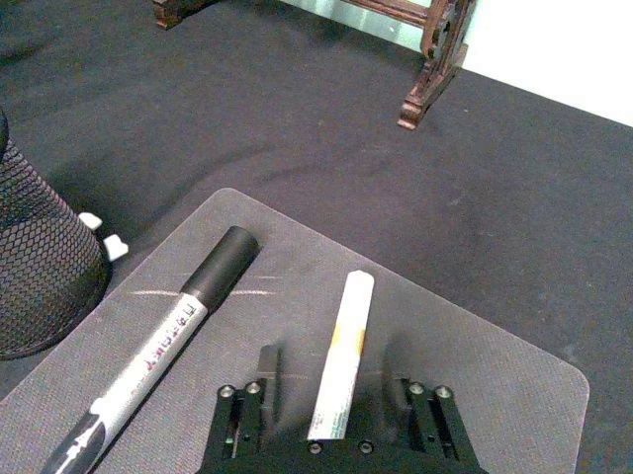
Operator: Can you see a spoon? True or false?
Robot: False.
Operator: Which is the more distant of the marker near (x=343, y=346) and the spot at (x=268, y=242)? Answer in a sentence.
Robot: I think the spot at (x=268, y=242).
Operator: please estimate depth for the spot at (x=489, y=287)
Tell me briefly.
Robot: 0.212 meters from the camera.
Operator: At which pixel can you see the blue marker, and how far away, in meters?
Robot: I can't answer that: there isn't a blue marker in the photo.
